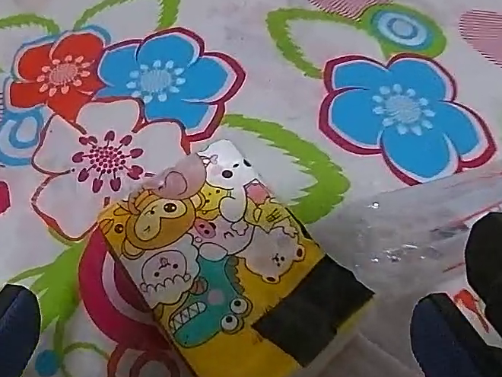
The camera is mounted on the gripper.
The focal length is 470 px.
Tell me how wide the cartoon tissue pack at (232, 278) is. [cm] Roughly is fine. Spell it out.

five centimetres

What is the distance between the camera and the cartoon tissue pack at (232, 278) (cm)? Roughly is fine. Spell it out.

twelve centimetres

